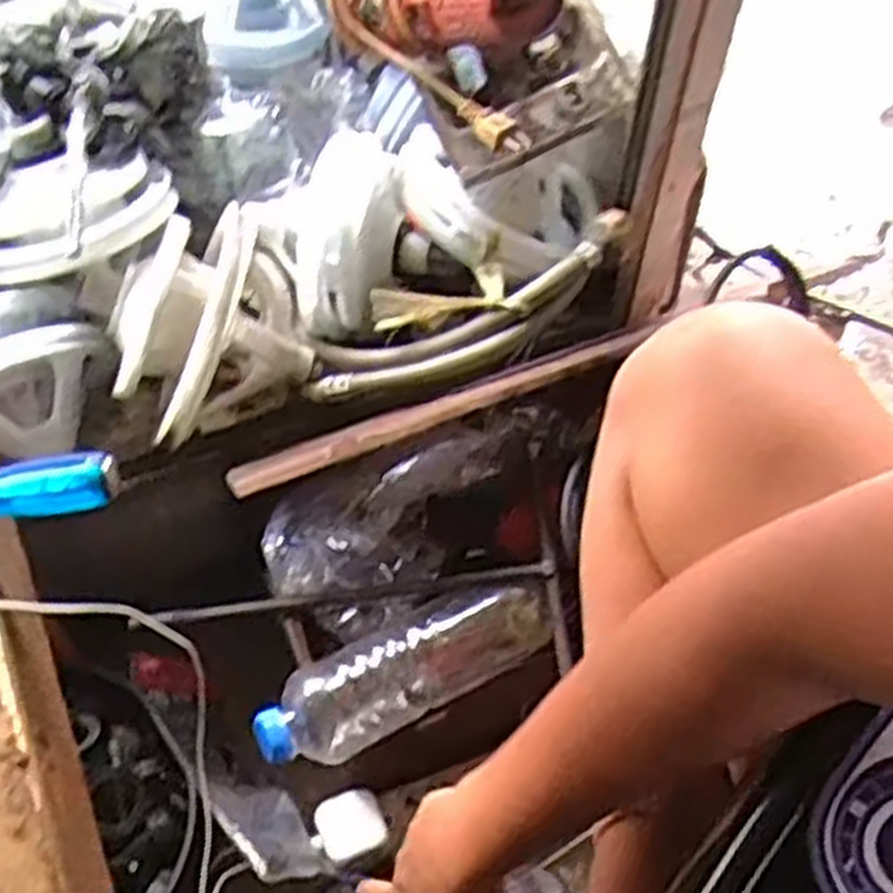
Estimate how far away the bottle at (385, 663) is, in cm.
66.0
